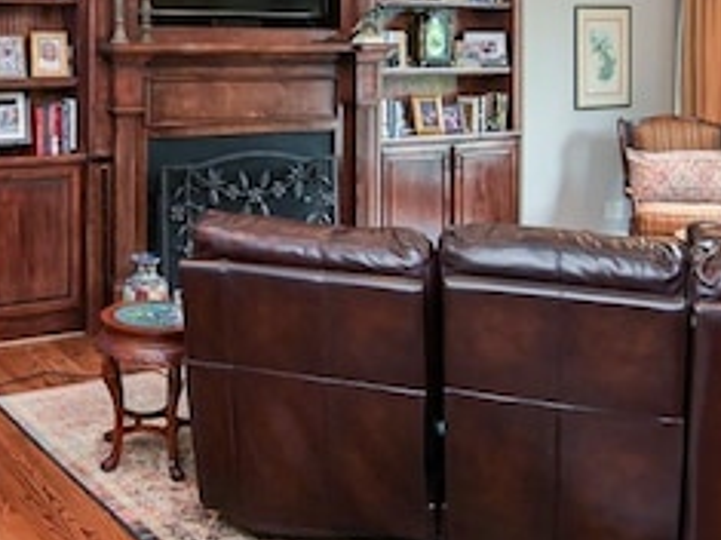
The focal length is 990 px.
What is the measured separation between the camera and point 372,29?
235 inches

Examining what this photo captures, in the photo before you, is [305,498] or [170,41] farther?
[170,41]

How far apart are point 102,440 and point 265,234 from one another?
1.33 m

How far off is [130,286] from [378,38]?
121 inches

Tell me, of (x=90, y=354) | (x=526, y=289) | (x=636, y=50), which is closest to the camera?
(x=526, y=289)

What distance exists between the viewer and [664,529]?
2.72 meters

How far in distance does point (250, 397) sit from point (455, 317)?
63cm

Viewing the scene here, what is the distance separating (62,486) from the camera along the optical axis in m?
3.29

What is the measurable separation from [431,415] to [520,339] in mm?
372

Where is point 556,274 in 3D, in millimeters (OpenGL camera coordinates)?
(458, 2, -2589)

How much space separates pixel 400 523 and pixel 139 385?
5.79 feet

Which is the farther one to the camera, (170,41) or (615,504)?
(170,41)

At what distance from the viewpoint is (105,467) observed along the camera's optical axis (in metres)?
3.41

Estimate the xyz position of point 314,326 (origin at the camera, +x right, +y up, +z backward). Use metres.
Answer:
(-0.14, -0.15, -2.75)

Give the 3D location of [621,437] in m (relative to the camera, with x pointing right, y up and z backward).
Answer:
(0.60, -0.38, -2.65)

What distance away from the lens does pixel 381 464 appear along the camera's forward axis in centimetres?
284

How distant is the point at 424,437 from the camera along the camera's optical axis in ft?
9.23

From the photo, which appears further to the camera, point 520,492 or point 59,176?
point 59,176

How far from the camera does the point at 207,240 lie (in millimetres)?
2807

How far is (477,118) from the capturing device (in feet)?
22.6

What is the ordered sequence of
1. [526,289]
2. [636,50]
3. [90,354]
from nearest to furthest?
[526,289] < [90,354] < [636,50]

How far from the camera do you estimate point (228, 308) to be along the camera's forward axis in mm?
2802

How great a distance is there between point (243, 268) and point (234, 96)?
9.21 ft
